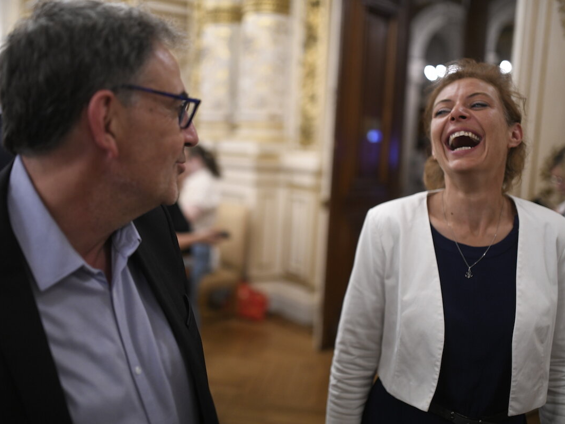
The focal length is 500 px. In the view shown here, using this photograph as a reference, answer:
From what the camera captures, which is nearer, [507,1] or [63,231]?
[63,231]

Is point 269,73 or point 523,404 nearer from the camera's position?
point 523,404

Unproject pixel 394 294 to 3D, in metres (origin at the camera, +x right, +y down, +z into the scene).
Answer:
(0.30, 0.22, 1.36)

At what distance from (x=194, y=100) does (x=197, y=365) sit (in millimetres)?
521

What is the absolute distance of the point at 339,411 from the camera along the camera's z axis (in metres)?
1.42

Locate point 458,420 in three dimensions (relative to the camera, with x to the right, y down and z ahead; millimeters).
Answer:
(440, 521, 1266)

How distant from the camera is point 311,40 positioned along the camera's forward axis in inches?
179

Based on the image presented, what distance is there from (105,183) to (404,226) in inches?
32.3

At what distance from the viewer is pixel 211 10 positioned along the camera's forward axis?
5287mm

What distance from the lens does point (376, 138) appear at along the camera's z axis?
3.92 metres

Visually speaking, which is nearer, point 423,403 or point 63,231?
point 63,231

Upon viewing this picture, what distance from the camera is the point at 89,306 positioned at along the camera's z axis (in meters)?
0.88

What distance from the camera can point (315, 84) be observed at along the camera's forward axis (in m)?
4.54

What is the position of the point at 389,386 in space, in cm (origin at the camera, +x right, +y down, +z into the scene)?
(29, 47, 135)

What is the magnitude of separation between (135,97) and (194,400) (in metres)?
0.60

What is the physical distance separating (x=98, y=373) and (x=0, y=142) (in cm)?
104

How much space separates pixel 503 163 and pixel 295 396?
2230 millimetres

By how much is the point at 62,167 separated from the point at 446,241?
0.99 meters

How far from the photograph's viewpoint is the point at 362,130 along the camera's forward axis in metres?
3.76

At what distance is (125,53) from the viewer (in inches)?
33.0

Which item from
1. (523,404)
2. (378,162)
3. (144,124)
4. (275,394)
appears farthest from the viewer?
(378,162)

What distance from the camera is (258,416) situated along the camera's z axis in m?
2.89

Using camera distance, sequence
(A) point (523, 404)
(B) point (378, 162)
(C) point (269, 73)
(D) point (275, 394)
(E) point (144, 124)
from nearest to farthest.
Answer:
1. (E) point (144, 124)
2. (A) point (523, 404)
3. (D) point (275, 394)
4. (B) point (378, 162)
5. (C) point (269, 73)
